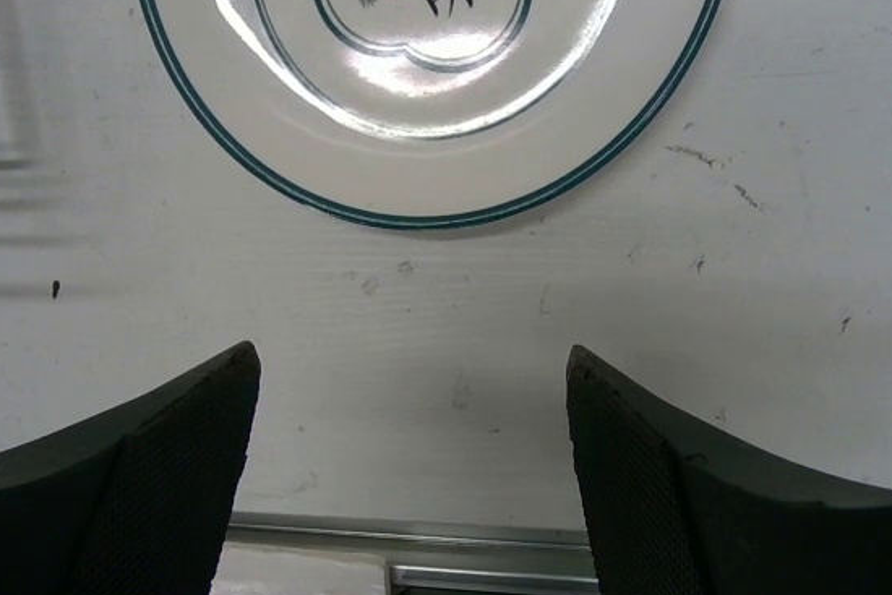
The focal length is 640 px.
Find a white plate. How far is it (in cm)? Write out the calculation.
Location: (420, 60)
Edges: (164, 59), (691, 59)
Size in the image = 691 - 164 = 527 px
Actual size ~ 16.4 cm
Distance from the camera = focal length * actual size / size in the image = 640 * 16.4 / 527 = 19.9 cm
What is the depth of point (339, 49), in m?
0.205
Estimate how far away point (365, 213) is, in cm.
21.0
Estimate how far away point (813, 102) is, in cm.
19.0
